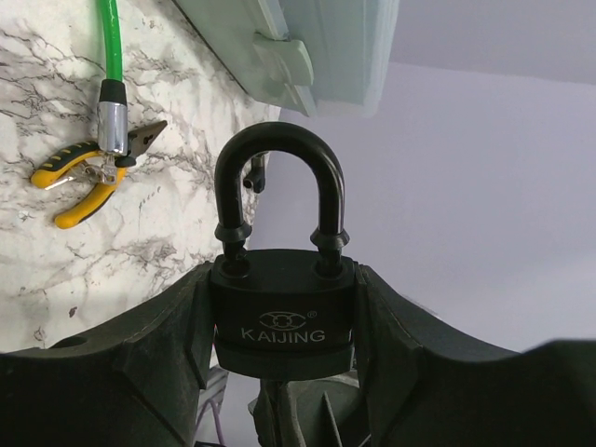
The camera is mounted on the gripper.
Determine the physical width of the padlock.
4.0 cm

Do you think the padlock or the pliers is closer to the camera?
the padlock

